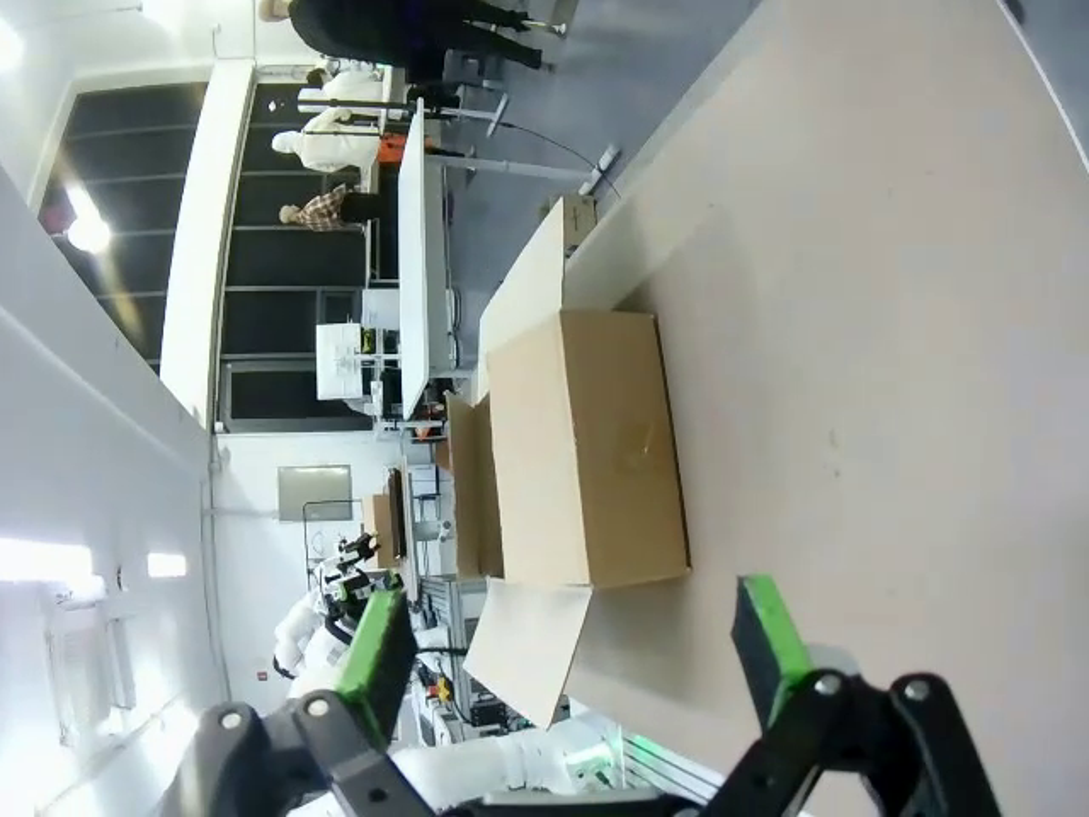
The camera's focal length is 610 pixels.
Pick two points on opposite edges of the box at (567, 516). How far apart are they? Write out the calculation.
Actual span ≈ 17.6 cm
Opposite edges: (499, 521), (681, 509)
Span in pixels = sqrt((681 - 499)^2 + (521 - 509)^2) = 182 px
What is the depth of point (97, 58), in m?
3.982
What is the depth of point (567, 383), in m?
0.530
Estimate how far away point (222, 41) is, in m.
4.605
